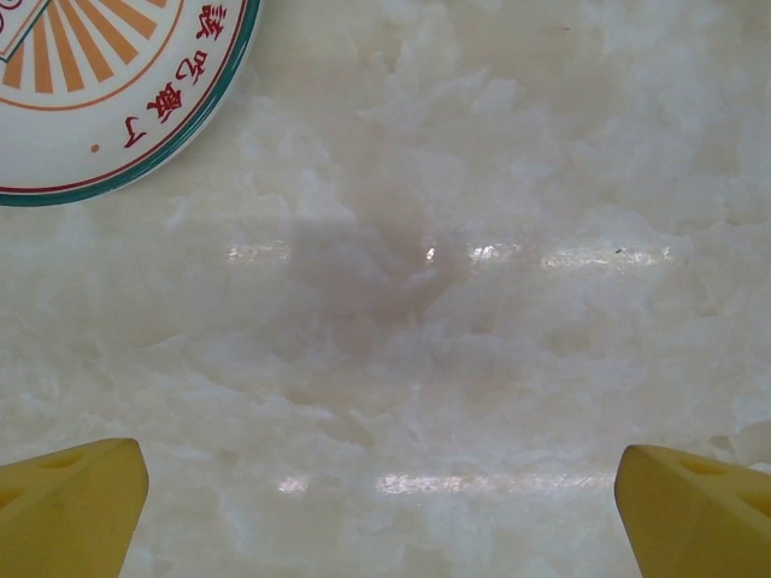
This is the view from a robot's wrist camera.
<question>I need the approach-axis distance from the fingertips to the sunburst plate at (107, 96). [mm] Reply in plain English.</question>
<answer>Along where the gripper points, the separation between its tips and the sunburst plate at (107, 96) is 145 mm.</answer>
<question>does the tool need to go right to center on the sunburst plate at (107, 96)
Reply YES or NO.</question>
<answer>NO</answer>
